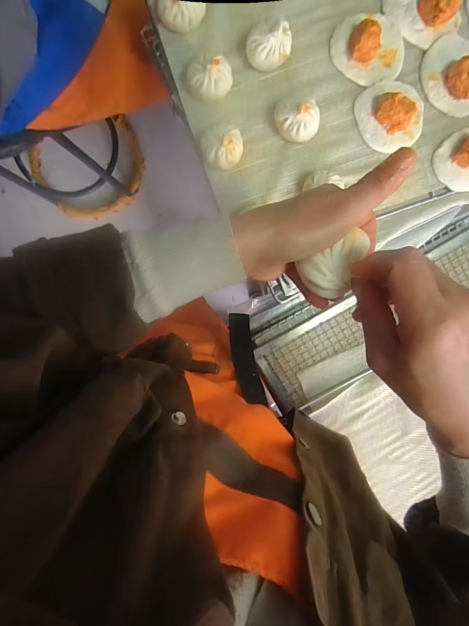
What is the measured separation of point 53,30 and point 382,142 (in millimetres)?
482

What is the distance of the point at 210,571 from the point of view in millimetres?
155

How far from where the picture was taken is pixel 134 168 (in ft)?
3.911

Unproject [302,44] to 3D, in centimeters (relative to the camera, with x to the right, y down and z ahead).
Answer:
(9.1, -36.3, 46.7)

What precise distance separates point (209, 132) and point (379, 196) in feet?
0.939

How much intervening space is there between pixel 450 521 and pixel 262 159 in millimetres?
428

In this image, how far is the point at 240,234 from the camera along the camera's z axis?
0.217 meters

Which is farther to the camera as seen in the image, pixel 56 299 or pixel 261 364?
pixel 261 364

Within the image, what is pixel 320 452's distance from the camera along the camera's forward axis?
13.79 inches

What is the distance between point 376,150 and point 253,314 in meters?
0.288

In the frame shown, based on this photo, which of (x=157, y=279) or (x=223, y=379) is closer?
(x=157, y=279)

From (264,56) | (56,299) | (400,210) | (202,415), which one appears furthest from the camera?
(400,210)

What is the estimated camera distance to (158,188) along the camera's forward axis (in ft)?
4.007

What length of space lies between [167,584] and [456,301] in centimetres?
20.0

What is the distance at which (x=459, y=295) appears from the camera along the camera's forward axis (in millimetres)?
196

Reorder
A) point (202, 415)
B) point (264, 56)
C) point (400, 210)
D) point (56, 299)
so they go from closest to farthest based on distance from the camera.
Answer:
point (56, 299)
point (202, 415)
point (264, 56)
point (400, 210)

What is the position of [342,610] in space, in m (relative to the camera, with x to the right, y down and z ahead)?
(0.058, 0.159, 0.186)

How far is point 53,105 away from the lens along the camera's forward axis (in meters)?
0.531

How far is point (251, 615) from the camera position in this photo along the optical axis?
16.5 centimetres

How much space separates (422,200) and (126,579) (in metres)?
0.538

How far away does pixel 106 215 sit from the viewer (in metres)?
1.209

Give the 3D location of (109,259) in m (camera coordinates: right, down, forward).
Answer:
(-0.081, -0.035, 0.225)

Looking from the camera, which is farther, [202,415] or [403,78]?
[403,78]
